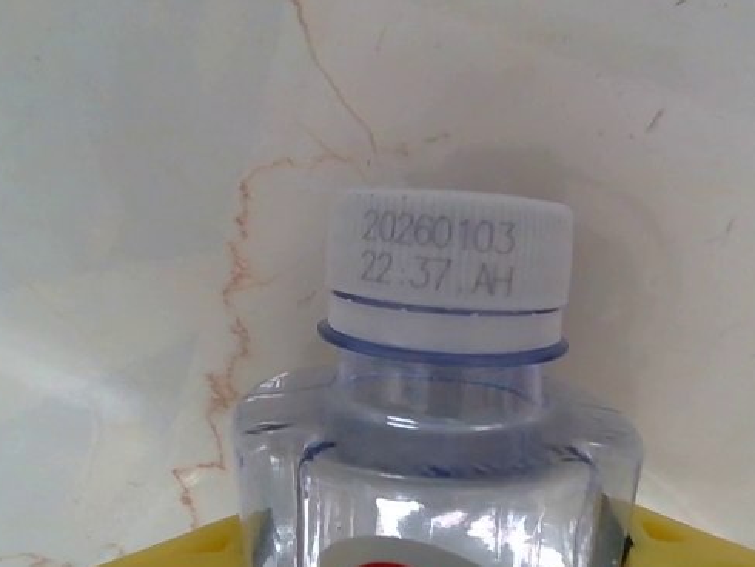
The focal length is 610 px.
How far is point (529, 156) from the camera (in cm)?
10.5
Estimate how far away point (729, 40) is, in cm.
9.9
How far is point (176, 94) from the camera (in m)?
0.109
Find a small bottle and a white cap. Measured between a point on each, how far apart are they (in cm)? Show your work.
Small bottle: at (436, 495), depth ≈ 6.8 cm
White cap: at (439, 271), depth ≈ 8.5 cm
Offset across the image ≈ 2.6 cm
Depth offset = 8.5 - 6.8 = 1.7 cm
Distance = √(offset across the image² + depth offset²) = √(2.6² + 1.7²) = 3.1 cm
